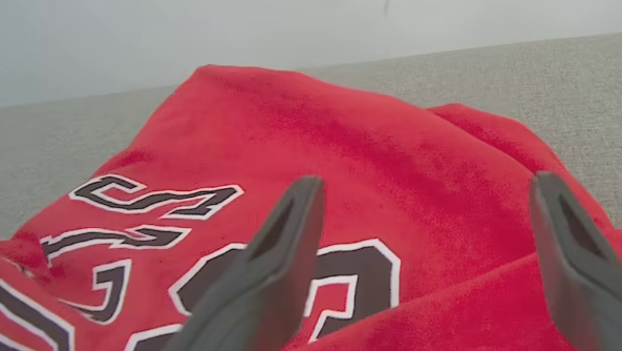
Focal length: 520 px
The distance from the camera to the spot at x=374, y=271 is 0.195 m.
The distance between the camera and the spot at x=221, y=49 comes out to 0.653 m.
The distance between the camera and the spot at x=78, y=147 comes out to 0.416 m.
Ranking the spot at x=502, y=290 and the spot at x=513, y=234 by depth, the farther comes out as the spot at x=513, y=234.
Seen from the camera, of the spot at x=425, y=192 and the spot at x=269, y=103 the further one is the spot at x=269, y=103.
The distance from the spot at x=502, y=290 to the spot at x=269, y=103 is 0.155 m.
